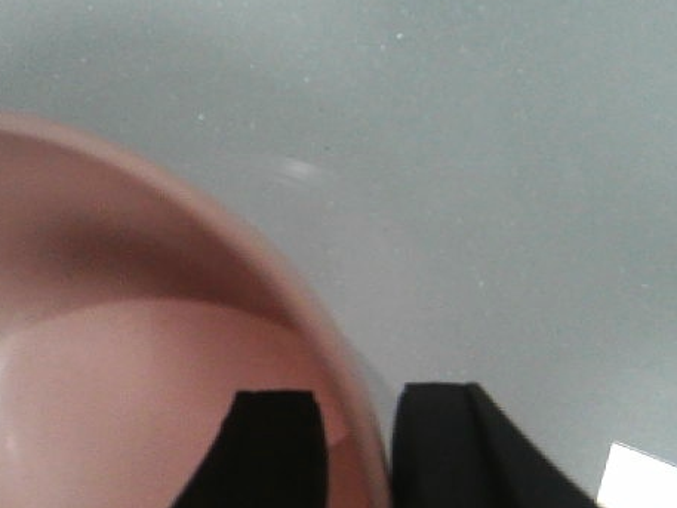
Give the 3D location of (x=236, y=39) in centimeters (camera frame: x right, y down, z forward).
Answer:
(-2.2, -4.7, 16.0)

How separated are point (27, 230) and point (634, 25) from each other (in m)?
0.126

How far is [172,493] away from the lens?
0.160m

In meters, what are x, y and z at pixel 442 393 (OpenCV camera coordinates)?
(0.015, 0.021, 0.109)

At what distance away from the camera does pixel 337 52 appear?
0.158m

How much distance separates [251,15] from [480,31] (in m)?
0.050

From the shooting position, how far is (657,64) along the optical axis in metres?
0.147

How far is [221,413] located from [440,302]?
0.174 feet

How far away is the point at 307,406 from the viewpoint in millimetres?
105

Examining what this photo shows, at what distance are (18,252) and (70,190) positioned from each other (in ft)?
0.078

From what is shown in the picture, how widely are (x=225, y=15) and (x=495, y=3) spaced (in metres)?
0.058

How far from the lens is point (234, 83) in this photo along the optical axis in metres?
0.160

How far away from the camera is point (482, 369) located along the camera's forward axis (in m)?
0.158

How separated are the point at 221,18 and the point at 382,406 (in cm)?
9.3

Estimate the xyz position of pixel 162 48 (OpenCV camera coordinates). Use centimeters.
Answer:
(-3.9, -4.6, 16.2)

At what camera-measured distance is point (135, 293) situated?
0.157 m

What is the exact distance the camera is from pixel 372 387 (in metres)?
0.163

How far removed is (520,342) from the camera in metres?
0.156
